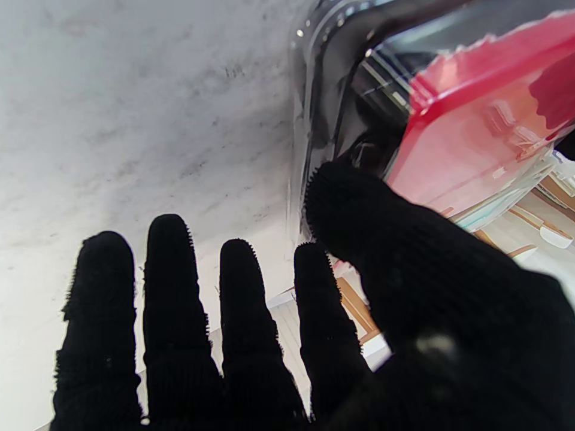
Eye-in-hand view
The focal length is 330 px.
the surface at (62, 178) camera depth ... 10.3 centimeters
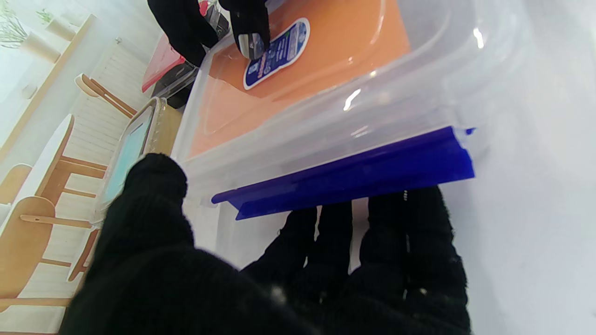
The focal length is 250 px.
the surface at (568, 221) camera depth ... 10.7 centimeters
